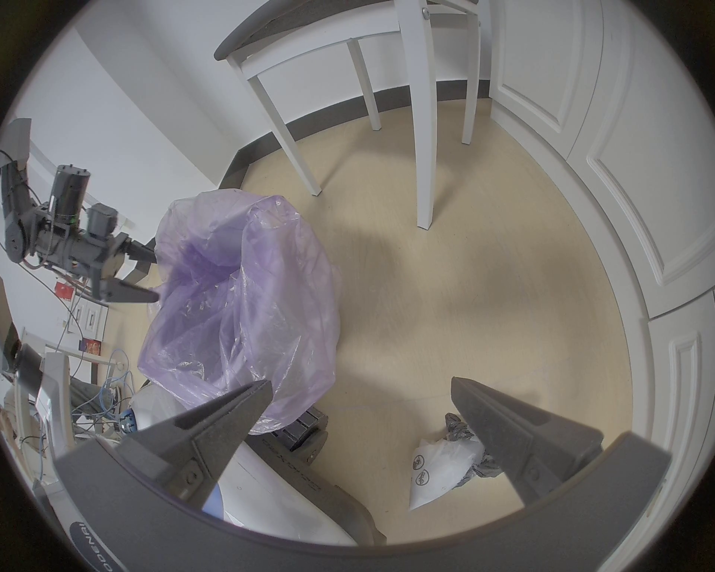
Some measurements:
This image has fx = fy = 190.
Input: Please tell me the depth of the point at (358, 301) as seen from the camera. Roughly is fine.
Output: 381mm.
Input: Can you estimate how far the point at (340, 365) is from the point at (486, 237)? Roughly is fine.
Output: 395mm.
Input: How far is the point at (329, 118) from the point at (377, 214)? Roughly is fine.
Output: 588mm.
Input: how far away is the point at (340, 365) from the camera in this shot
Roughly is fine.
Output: 345mm.
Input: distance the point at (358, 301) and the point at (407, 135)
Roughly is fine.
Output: 588mm.
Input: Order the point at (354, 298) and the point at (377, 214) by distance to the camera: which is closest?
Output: The point at (354, 298).
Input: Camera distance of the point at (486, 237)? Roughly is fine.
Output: 352mm.
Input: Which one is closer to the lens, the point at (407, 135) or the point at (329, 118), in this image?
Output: The point at (407, 135).
